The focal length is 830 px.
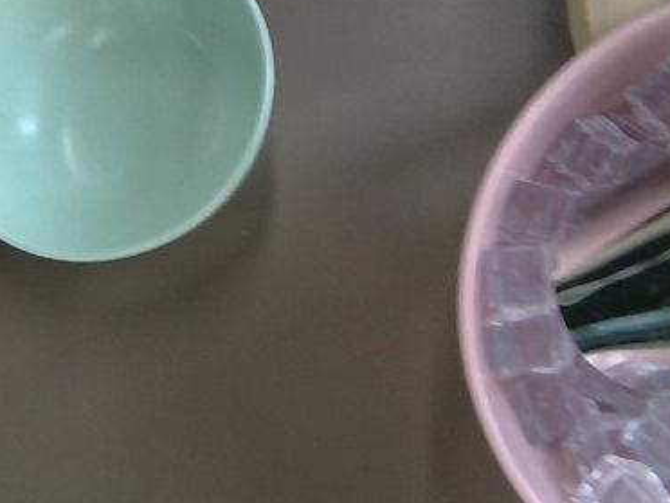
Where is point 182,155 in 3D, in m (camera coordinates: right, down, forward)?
(-0.067, -0.042, 0.366)

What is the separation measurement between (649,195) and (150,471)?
9.12 inches

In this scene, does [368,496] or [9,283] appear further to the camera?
[9,283]

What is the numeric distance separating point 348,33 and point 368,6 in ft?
0.050

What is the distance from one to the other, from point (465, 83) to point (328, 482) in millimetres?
180

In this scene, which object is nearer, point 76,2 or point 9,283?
point 76,2

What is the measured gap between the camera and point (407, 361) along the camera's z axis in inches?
13.90

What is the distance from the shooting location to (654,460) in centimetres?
28.6

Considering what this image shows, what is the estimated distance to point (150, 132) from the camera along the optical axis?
0.368 metres

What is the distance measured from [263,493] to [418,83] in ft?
0.615

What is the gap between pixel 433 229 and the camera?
35.7cm

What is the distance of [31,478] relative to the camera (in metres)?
0.367

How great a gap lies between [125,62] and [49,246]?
92 millimetres

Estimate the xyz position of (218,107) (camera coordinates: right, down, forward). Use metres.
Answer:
(-0.051, -0.064, 0.365)

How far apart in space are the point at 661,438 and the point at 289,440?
149mm

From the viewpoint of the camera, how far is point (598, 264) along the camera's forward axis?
285mm

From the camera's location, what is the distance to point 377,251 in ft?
1.177

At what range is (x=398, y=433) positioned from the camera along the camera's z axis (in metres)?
0.351

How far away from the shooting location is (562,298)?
28.7 centimetres

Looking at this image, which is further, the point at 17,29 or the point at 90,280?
the point at 90,280

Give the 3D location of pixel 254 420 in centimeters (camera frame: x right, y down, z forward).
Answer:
(-3.4, 7.2, 35.8)
